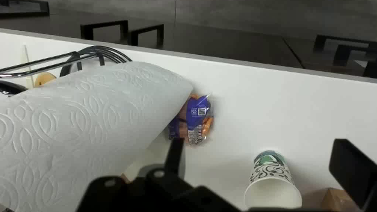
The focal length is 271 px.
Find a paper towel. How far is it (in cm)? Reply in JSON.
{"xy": [70, 133], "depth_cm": 29.6}
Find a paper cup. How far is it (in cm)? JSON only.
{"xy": [270, 174], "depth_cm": 42.7}
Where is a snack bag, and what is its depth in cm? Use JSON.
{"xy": [197, 118], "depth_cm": 48.9}
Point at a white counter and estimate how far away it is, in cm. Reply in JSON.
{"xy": [318, 110], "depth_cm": 46.7}
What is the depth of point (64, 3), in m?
1.40
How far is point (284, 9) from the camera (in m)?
1.33
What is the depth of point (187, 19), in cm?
142.7
